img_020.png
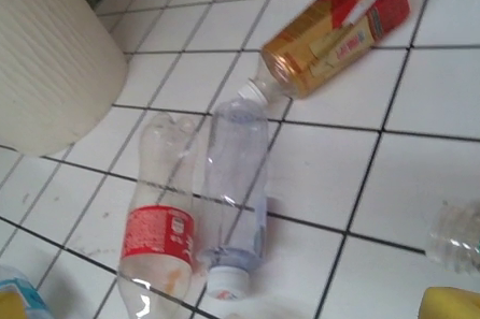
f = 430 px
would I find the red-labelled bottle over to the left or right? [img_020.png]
left
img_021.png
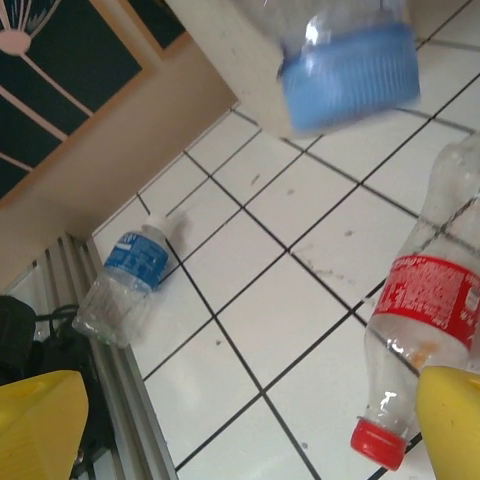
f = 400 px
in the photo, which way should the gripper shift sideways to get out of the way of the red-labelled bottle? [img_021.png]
left
